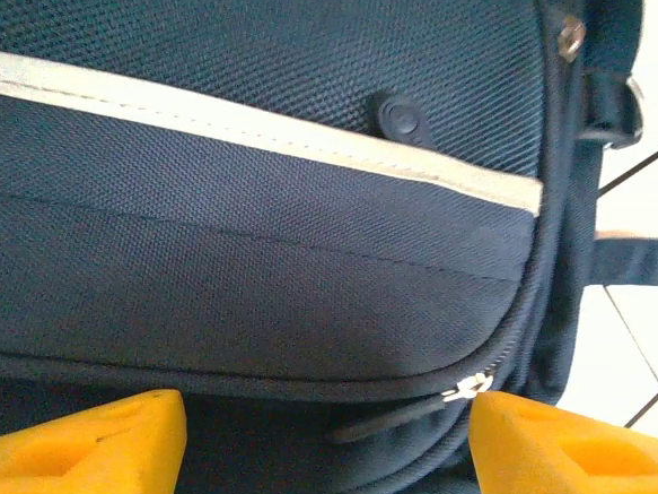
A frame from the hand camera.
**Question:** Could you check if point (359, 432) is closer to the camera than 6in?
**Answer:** yes

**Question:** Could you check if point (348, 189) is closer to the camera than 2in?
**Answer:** no

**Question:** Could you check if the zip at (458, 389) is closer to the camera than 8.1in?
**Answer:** yes

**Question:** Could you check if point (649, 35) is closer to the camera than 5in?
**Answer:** no

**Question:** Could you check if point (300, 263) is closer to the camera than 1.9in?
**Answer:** no

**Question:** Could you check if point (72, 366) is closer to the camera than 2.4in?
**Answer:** no

